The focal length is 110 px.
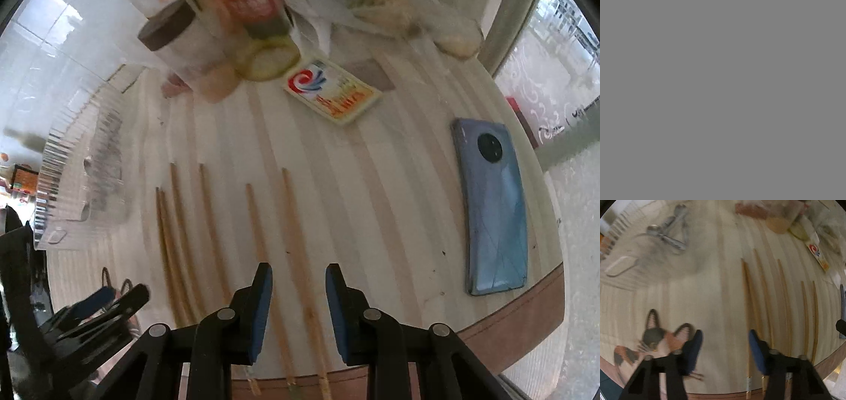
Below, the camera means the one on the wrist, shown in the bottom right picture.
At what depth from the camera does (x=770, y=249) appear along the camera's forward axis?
15.8 cm

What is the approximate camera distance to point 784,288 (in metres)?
0.145

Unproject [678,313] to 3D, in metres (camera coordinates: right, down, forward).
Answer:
(-0.065, 0.019, 0.141)

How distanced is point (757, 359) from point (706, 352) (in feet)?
0.268

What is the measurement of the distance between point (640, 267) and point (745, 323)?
22.0cm

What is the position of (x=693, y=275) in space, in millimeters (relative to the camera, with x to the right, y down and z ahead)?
(-45, -36, 150)

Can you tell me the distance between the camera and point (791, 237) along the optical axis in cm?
16.6

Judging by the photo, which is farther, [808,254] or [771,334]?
[808,254]

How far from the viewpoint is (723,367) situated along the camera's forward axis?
127 millimetres

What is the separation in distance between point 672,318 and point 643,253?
0.160 meters

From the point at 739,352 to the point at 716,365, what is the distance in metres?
0.039

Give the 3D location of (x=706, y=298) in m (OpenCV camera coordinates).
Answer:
(-0.023, -0.002, 0.144)

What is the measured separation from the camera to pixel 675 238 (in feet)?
0.538

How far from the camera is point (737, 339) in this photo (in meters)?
0.134

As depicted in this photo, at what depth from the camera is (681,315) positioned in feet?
0.460

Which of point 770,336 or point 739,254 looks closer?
point 770,336

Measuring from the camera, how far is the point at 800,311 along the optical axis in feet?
0.456

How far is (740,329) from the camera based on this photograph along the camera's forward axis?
5.36 inches

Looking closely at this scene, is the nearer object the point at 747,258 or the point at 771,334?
the point at 771,334

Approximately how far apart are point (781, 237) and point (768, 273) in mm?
103

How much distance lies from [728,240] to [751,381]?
0.232m
